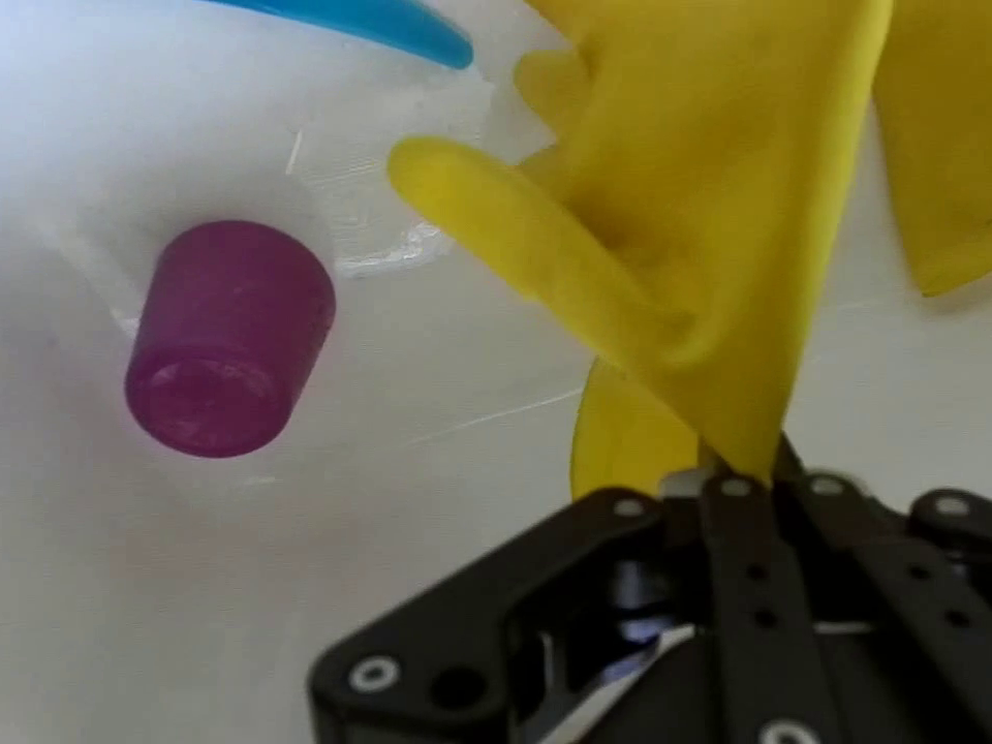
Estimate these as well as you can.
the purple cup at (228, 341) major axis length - 4 inches
